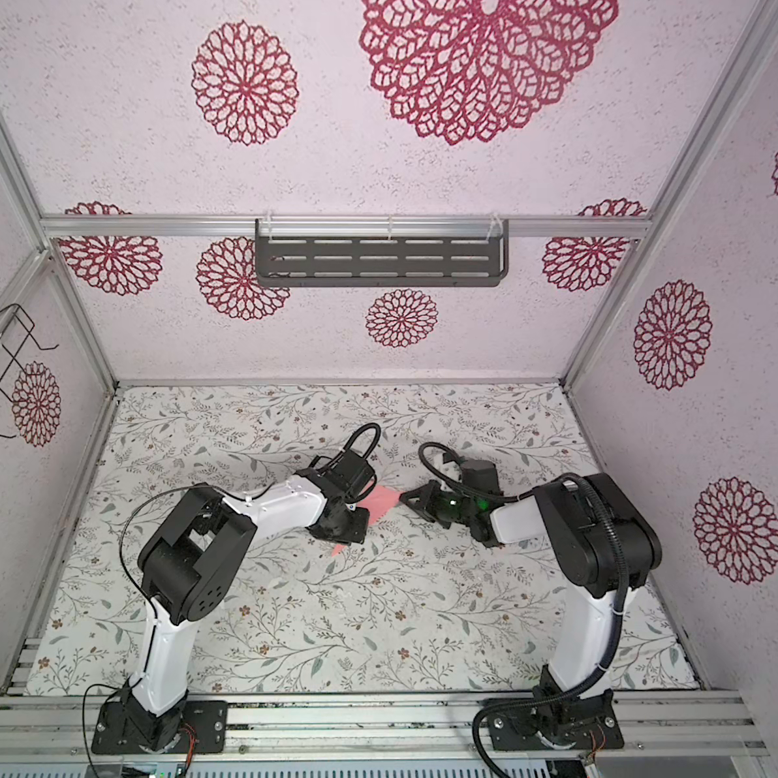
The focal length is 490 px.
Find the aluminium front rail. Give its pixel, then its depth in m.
(14, 728), 0.766 m
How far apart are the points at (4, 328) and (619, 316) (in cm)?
123.8
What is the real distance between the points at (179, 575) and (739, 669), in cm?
90.1
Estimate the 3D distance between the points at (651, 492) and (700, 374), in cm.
25.5
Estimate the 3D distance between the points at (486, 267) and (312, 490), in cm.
59.0
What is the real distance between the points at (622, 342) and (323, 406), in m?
0.690
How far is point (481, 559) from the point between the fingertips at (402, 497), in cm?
19.4
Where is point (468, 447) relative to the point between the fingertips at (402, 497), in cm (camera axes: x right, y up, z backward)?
16.9, 10.2, -9.4
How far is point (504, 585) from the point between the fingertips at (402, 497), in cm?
25.4
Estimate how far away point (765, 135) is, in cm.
73.7
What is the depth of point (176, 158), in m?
0.866
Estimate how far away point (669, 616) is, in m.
0.913
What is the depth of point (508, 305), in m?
1.118
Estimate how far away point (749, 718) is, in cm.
76.7
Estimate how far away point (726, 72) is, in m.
0.766
